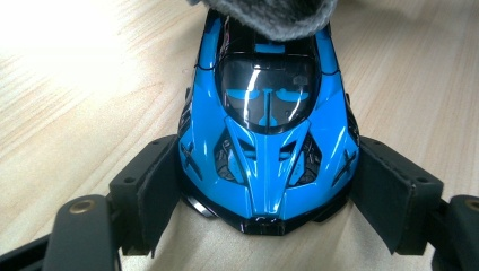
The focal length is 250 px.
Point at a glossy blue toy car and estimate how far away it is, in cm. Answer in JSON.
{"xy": [268, 133], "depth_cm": 8.2}
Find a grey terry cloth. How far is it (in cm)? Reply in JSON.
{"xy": [286, 19], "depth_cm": 8.7}
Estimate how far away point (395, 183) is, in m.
0.07
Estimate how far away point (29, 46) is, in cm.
14.8
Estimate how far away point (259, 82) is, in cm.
8.9
